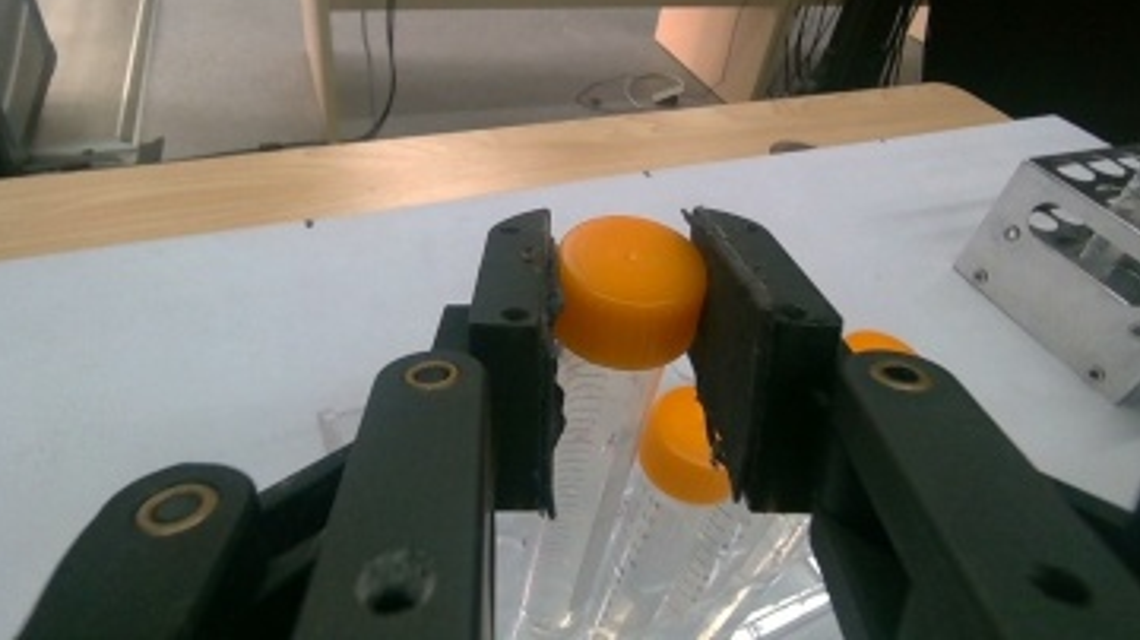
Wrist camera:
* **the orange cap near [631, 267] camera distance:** 10 cm
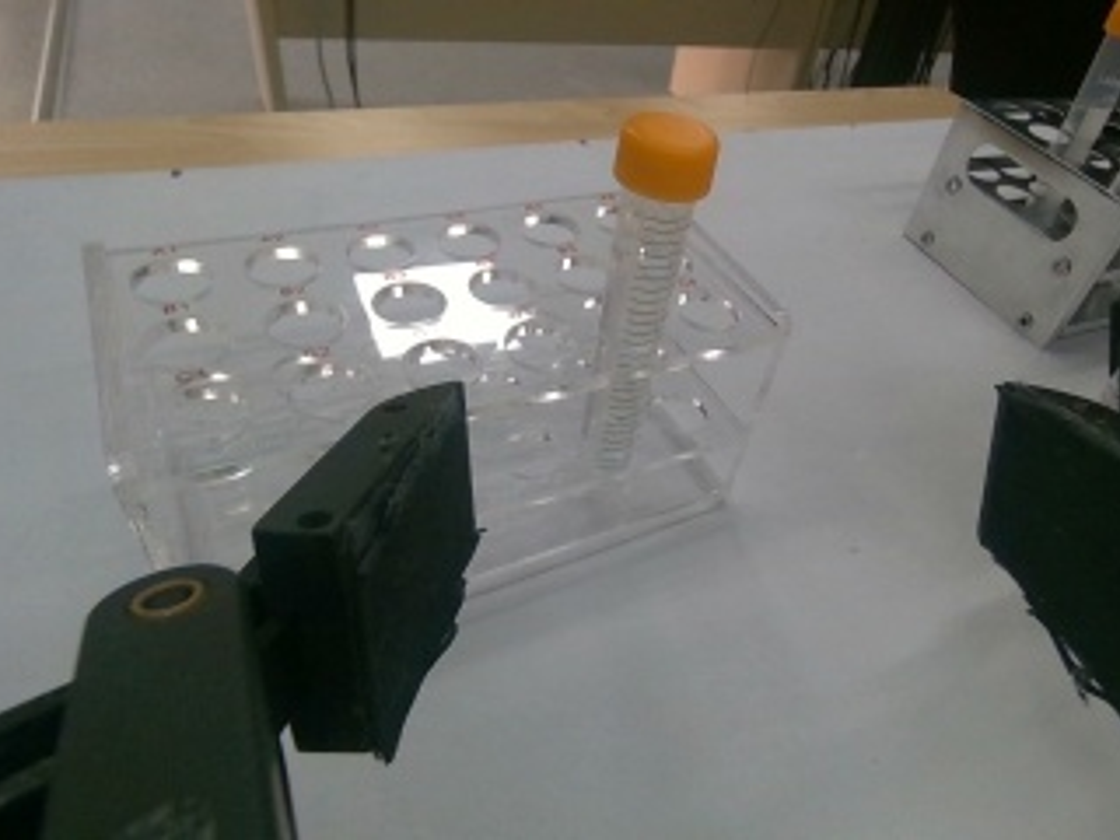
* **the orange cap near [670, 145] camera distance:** 15 cm
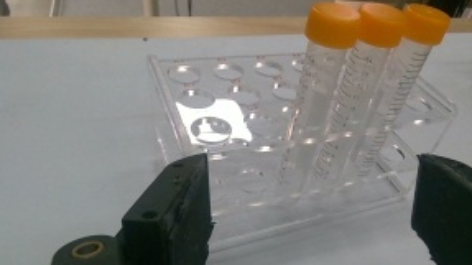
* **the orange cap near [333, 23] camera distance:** 13 cm
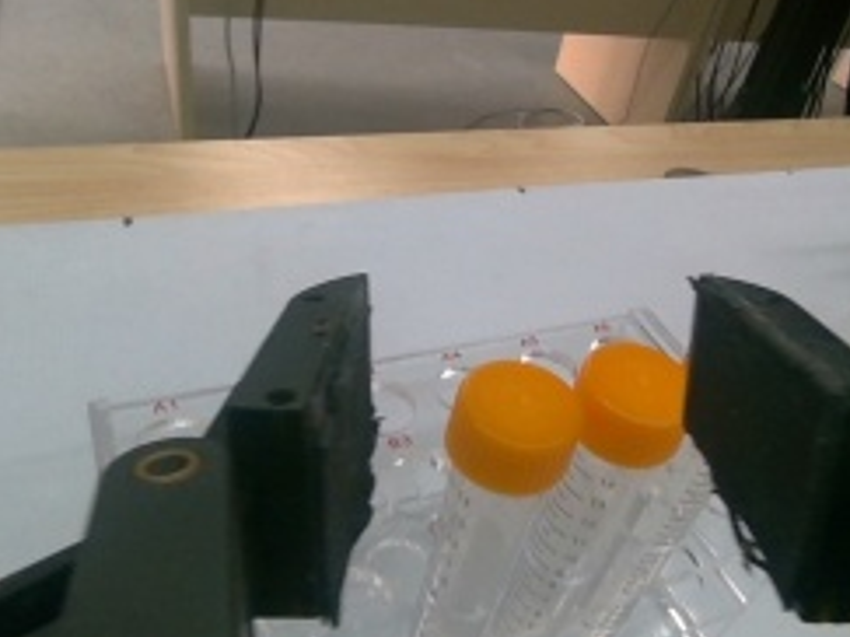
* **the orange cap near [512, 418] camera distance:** 12 cm
